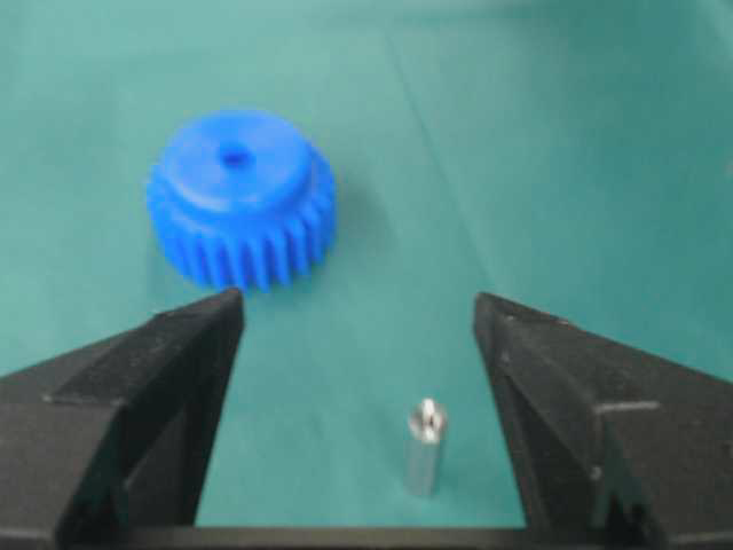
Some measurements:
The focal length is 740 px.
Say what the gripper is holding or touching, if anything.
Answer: The gripper isn't holding anything; its jaws are open.
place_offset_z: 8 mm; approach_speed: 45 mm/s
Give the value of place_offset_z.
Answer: 8 mm
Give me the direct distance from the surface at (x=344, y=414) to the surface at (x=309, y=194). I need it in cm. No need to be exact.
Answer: That's roughly 9 cm.
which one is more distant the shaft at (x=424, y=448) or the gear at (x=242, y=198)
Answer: The gear, I'd say.
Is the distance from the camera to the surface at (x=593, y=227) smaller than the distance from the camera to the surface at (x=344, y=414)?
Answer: no
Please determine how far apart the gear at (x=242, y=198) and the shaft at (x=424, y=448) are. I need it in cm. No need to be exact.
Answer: I get 13 cm.
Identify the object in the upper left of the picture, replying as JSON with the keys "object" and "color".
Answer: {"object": "gear", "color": "blue"}
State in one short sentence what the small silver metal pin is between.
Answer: The small silver pin is between the two dark gripper jaws in the picture.
